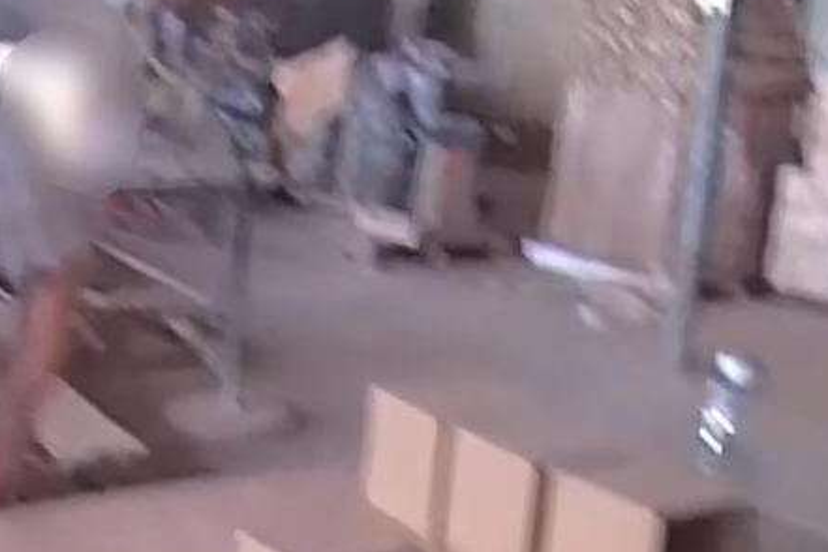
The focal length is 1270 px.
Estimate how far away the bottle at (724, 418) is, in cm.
143.5
